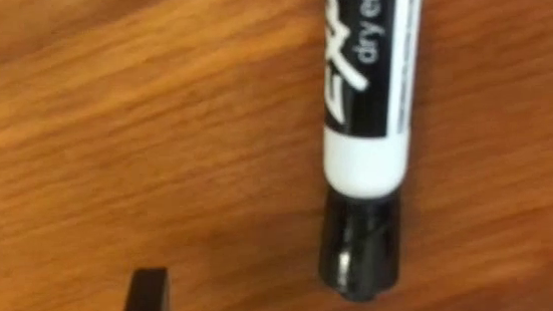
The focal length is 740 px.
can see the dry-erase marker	yes
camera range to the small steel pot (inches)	no small steel pot visible
